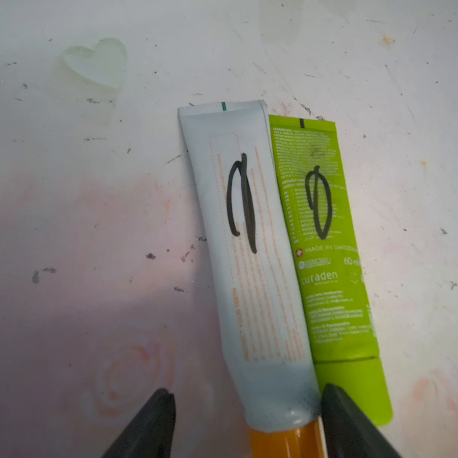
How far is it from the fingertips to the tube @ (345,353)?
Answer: It measures 40 mm.
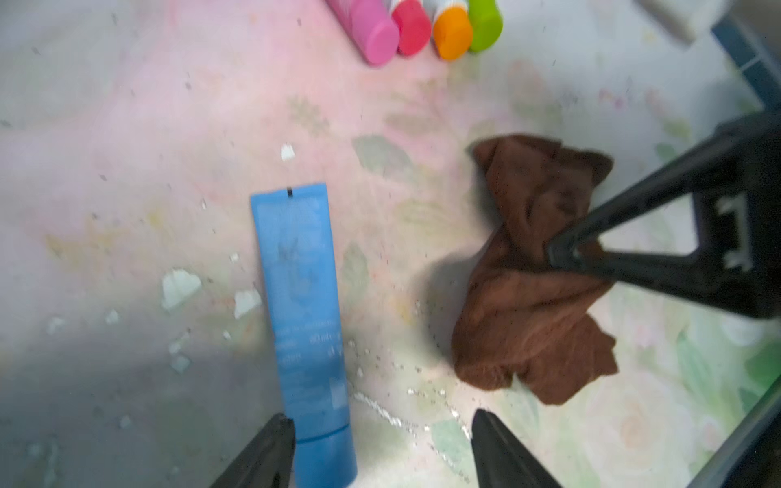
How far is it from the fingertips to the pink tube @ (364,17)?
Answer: It measures 219 mm.
